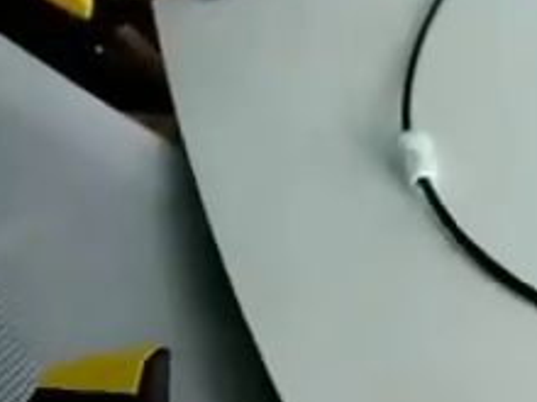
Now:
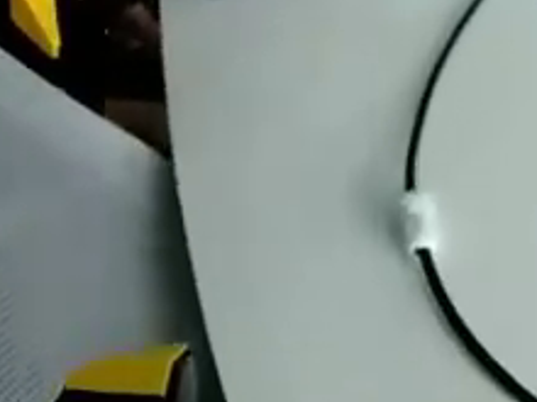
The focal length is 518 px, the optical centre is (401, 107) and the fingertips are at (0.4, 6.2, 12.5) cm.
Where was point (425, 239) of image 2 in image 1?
[425, 171]
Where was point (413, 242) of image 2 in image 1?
[414, 174]
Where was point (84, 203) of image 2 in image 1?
[105, 195]
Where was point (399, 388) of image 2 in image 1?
[413, 299]
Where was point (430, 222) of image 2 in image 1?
[428, 156]
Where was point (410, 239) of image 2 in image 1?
[411, 172]
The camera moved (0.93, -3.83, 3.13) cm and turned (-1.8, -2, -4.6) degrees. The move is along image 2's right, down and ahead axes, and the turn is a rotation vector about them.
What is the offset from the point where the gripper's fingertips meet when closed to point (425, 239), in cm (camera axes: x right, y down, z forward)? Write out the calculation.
In image 1: (425, 171)
Lens distortion: small
With the camera's turn undone = (425, 171) rotated by (1.8, 2, 4.6) degrees = (438, 157)
Parallax in y = 157 - 239 = -82 px
Pixels from centre = 157 - 107 = 50 px
Depth = (focal length · move down - pixels from centre · move ahead) / parallax = (518 · (-3.83) - 50 · 3.13) / (-82) = (-1983.94 - 156.5) / (-82) = -2140.44 / (-82) = 26.1 cm
Right of the camera ≈ 1.3 cm
Down from the camera ≈ 6.9 cm
From the fingertips = (right, down, depth) - fingertips = (1.3, 6.9, 26.1) - (0.4, 6.2, 12.5) = (0.9, 0.7, 13.6) cm
If I closed now, would that point be between the fingertips? no
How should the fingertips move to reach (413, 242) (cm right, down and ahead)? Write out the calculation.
In image 1: (414, 174)
Lens distortion: small
With the camera's turn undone = (414, 174) rotated by (1.8, 2, 4.6) degrees = (427, 159)
Parallax in y = 159 - 242 = -83 px
Pixels from centre = 159 - 107 = 52 px
Depth = (focal length · move down - pixels from centre · move ahead) / parallax = (518 · (-3.83) - 52 · 3.13) / (-83) = (-1983.94 - 162.76) / (-83) = -2146.7 / (-83) = 25.9 cm
Right of the camera ≈ 0.6 cm
Down from the camera ≈ 6.9 cm
From the fingertips = (right, down, depth) - fingertips = (0.6, 6.9, 25.9) - (0.4, 6.2, 12.5) = (0.2, 0.7, 13.4) cm
If I closed now, would that point be between the fingertips? no
